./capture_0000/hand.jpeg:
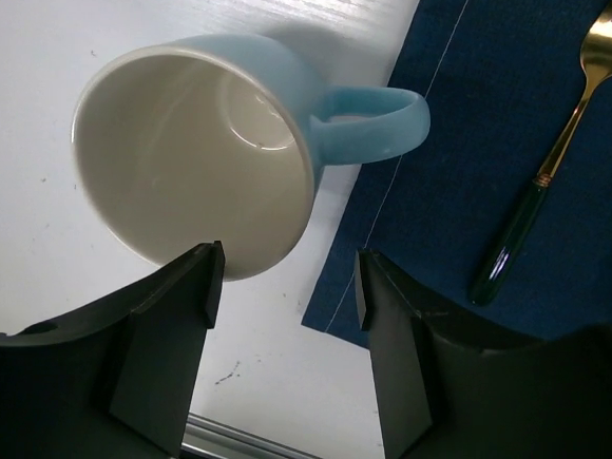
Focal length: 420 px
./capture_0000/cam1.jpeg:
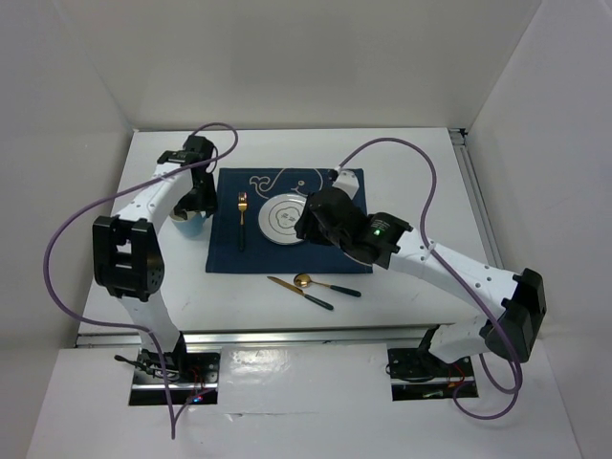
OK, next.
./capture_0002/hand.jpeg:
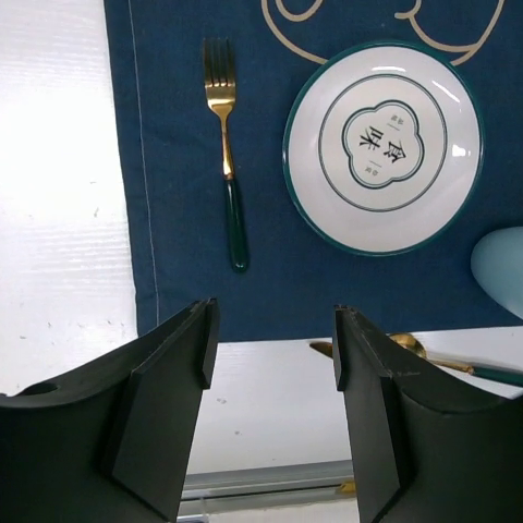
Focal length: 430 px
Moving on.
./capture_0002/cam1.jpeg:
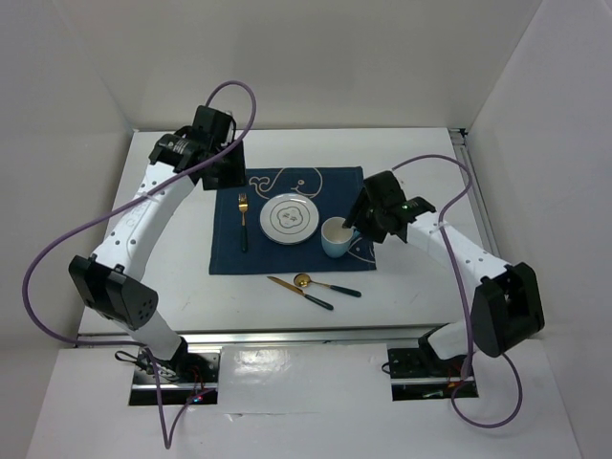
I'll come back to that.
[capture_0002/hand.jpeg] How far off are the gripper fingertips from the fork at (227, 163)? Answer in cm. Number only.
24.1
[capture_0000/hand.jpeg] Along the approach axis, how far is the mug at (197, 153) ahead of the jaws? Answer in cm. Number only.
6.4
